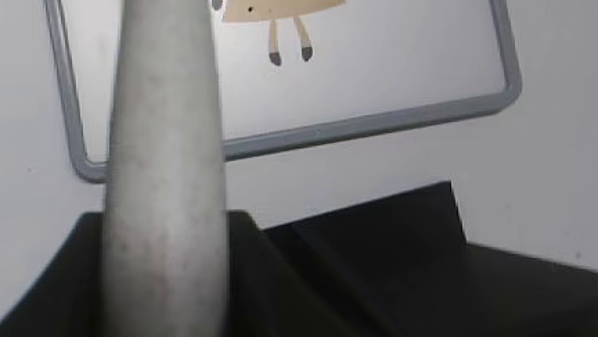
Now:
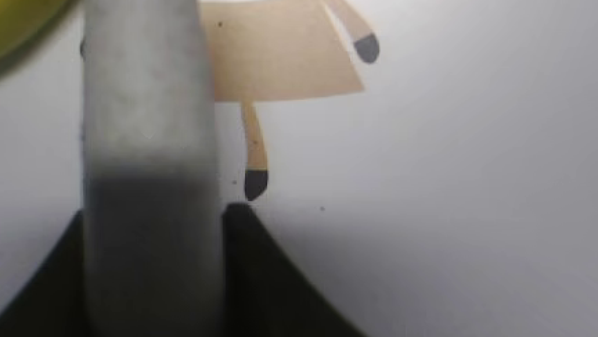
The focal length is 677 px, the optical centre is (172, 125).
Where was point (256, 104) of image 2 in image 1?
[300, 16]
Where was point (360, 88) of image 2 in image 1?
[344, 1]
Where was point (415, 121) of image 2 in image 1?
[369, 11]
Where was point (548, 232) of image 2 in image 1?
[433, 49]
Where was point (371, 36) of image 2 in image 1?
out of view
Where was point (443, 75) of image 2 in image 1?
out of view
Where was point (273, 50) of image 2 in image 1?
out of view
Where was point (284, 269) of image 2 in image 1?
on the gripper
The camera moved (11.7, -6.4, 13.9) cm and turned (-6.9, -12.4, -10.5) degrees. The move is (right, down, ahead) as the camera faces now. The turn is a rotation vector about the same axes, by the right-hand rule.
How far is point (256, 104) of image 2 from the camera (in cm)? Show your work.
Same point in image 1: (300, 16)
Lens distortion: small
With the camera's turn undone = (300, 16) rotated by (6.9, 12.4, 10.5) degrees = (494, -38)
Parallax in x = 494 - 256 = 238 px
Pixels from centre = 494 - 172 = 322 px
Depth = (focal length * move right - pixels from centre * move ahead) / parallax = (677 * 11.7 - 322 * 13.9) / 238 = (7920.9 - 4475.8) / 238 = 3445.1 / 238 = 14.5 cm
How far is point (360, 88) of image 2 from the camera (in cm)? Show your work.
Same point in image 1: (344, 1)
Lens distortion: small
With the camera's turn undone = (344, 1) rotated by (6.9, 12.4, 10.5) degrees = (550, -48)
Parallax in x = 550 - 360 = 190 px
Pixels from centre = 550 - 172 = 378 px
Depth = (focal length * move right - pixels from centre * move ahead) / parallax = (677 * 11.7 - 378 * 13.9) / 190 = (7920.9 - 5254.2) / 190 = 2666.7 / 190 = 14.0 cm
